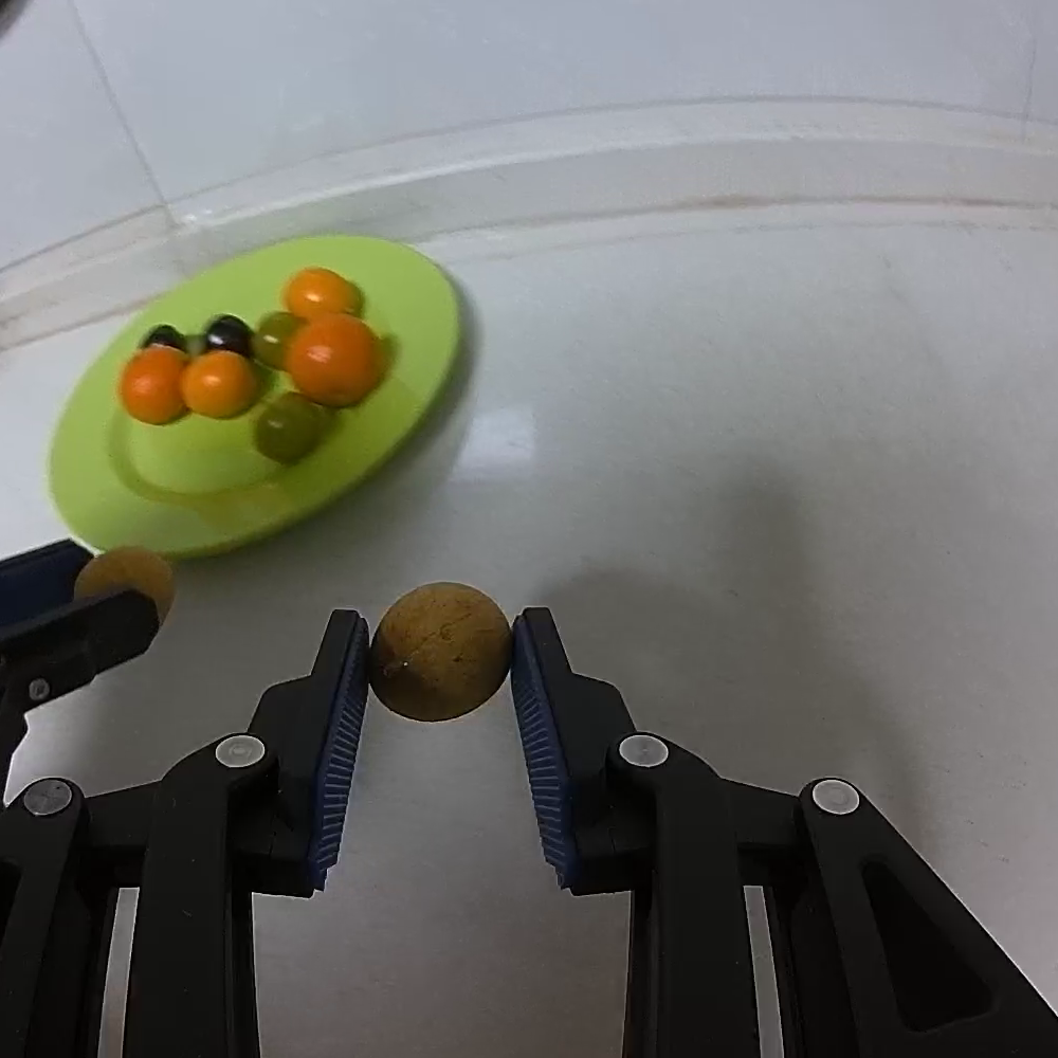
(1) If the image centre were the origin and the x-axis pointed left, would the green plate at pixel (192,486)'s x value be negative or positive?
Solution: positive
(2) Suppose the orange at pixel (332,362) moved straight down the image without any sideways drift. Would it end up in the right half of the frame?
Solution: no
